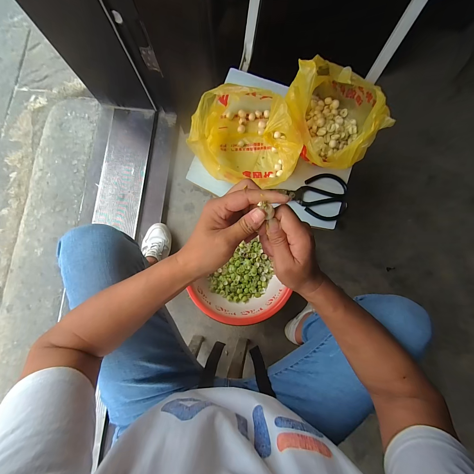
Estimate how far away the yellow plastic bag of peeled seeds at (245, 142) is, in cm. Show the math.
Edge pixels: (187, 141), (303, 141)
Physical span ≈ 22.7 cm
Span in pixels = 303 - 187 = 116 px
Focal length ≈ 230 px
Depth = focal length · physical span / span in pixels = 230 · 22.7 / 116 = 45.0 cm
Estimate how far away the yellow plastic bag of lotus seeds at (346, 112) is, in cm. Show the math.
Edge pixels: (318, 55), (318, 166)
Physical span ≈ 21.3 cm
Span in pixels = 166 - 55 = 111 px
Depth = focal length · physical span / span in pixels = 230 · 21.3 / 111 = 44.1 cm
